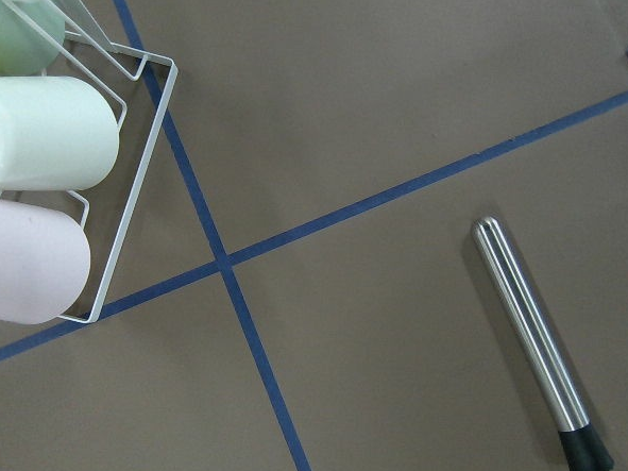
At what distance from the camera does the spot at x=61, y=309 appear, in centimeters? 30.9 centimeters
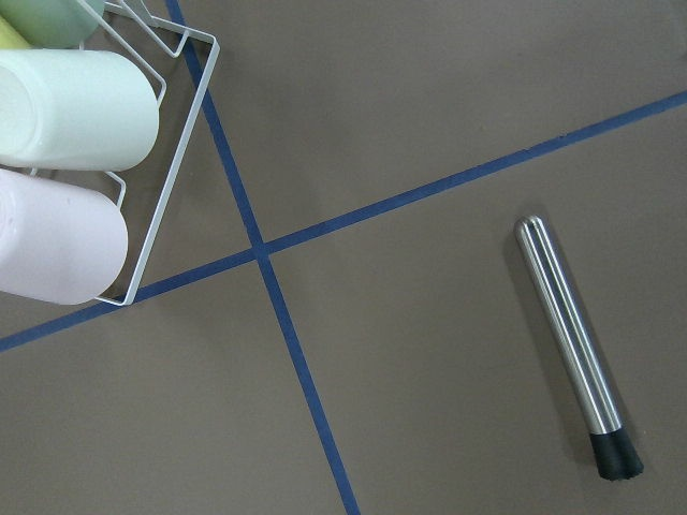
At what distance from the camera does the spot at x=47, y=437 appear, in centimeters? 38.7 centimeters
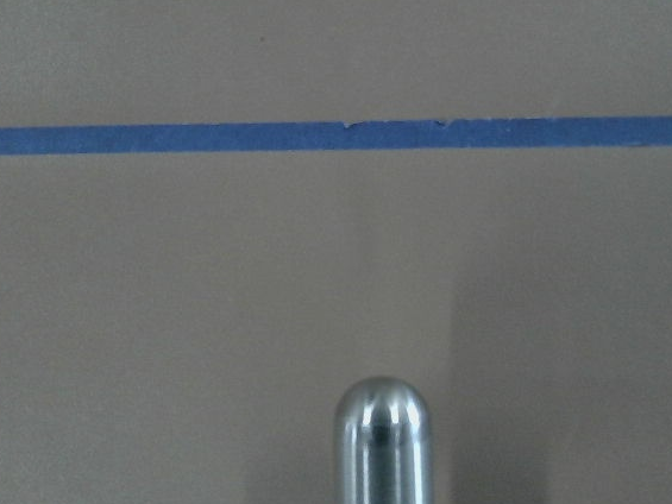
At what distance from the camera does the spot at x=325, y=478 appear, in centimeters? 18.7 centimeters
